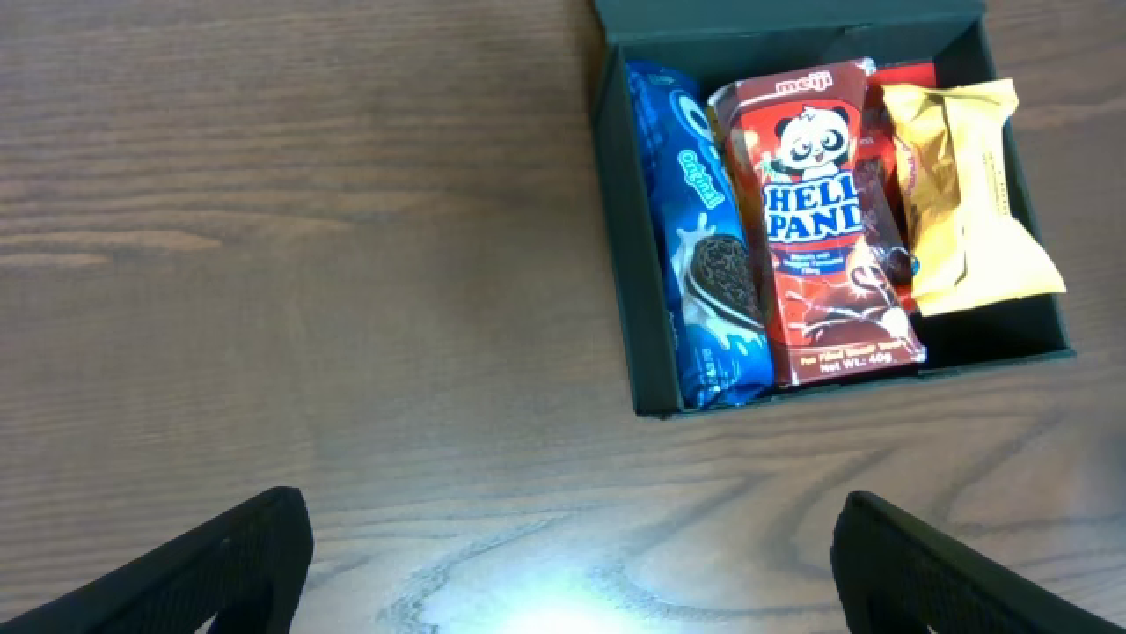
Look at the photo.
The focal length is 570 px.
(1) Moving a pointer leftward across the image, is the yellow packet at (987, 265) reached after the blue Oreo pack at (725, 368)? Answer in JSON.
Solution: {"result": "no"}
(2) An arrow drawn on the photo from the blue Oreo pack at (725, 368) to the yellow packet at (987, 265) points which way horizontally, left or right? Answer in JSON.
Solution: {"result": "right"}
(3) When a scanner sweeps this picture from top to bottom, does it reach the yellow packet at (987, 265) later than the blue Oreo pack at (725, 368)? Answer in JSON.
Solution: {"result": "no"}
